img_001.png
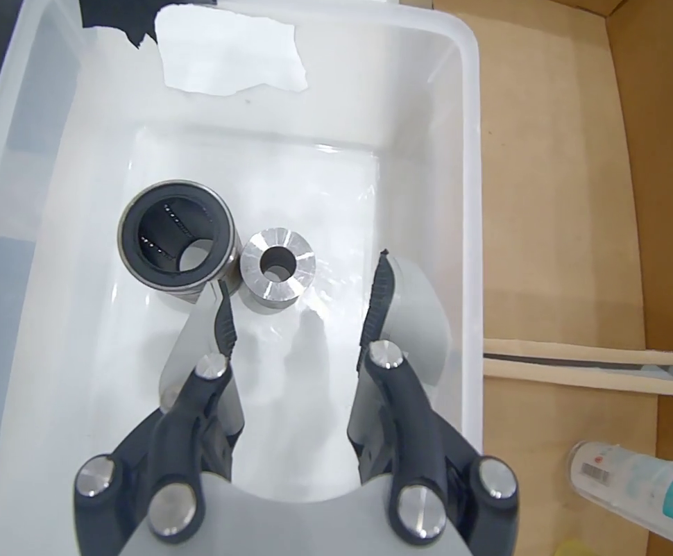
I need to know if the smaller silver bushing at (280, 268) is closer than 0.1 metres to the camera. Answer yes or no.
no

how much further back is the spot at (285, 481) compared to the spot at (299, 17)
0.054 metres

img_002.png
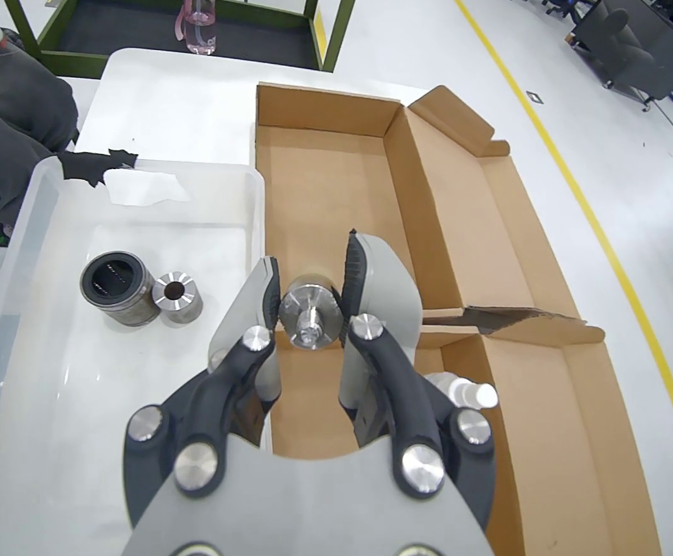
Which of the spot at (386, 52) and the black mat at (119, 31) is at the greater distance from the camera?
the spot at (386, 52)

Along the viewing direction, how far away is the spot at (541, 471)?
0.298 metres

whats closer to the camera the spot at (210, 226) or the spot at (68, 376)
the spot at (68, 376)

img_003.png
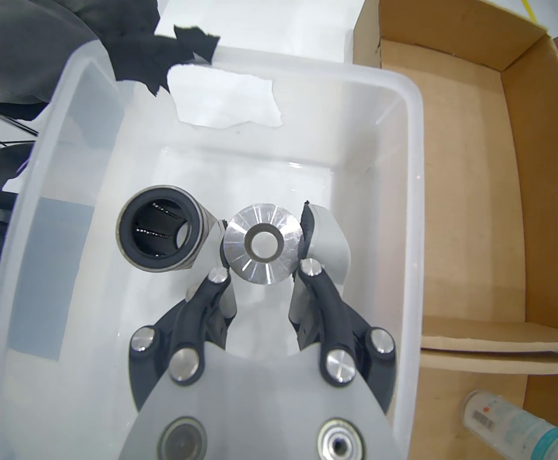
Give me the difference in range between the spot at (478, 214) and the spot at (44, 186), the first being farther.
0.103 metres

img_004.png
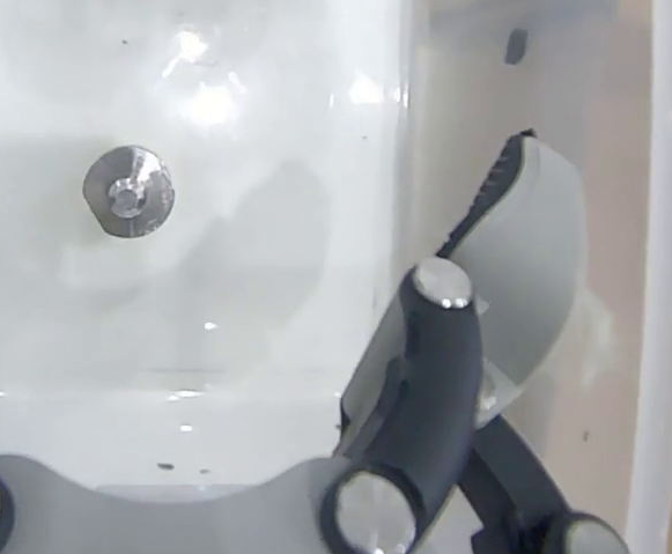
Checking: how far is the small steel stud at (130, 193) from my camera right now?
0.136 metres

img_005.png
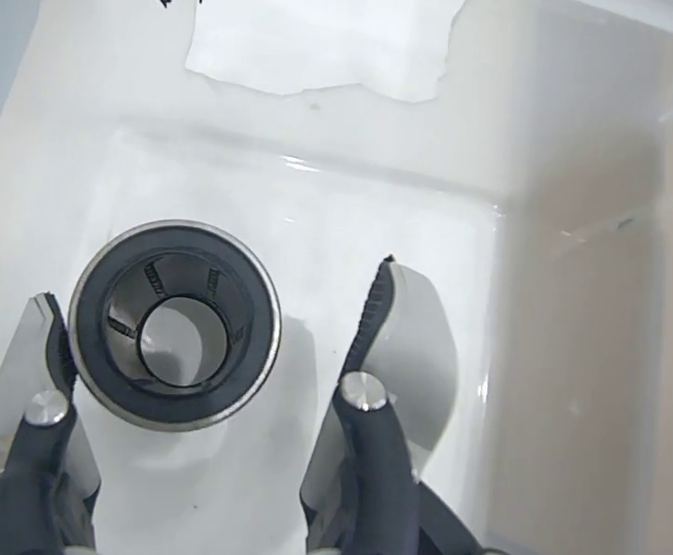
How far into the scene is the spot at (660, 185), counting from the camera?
0.151 metres

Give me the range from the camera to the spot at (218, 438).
0.164 metres

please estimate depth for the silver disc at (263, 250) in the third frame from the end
0.110 metres

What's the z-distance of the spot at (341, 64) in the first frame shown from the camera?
0.172 metres

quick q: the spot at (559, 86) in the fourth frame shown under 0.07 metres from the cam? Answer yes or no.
no

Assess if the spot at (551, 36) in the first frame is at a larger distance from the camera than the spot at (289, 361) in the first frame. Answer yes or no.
yes

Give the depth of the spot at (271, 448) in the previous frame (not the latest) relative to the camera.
0.224 metres

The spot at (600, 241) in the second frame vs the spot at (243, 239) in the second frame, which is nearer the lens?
the spot at (243, 239) in the second frame

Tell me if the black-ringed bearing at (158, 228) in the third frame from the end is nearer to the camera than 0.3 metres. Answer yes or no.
yes

